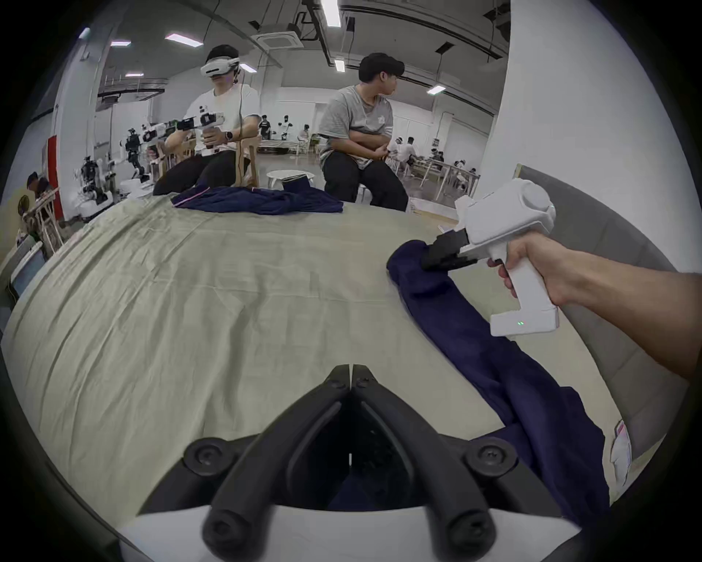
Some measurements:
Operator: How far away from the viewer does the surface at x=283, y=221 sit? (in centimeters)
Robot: The depth is 51.2 cm.
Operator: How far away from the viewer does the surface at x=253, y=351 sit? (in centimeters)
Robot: The depth is 22.0 cm.
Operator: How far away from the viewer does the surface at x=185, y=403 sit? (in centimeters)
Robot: The depth is 14.7 cm.
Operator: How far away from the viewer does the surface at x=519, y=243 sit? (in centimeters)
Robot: The depth is 17.4 cm.
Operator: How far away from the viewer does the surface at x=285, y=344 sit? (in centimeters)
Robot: The depth is 24.0 cm.
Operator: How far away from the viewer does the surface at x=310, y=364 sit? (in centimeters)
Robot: The depth is 22.5 cm.
